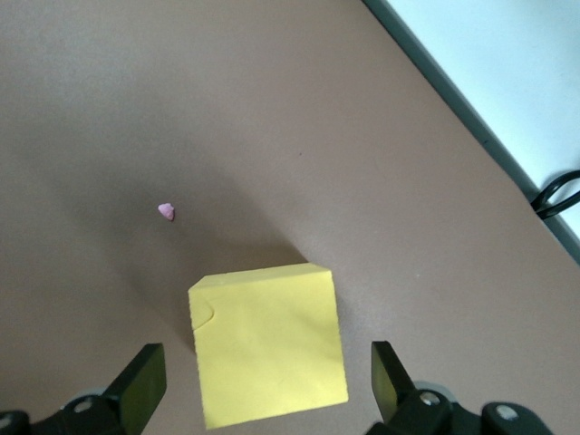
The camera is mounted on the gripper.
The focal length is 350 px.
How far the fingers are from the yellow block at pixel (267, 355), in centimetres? approximately 0.9 cm
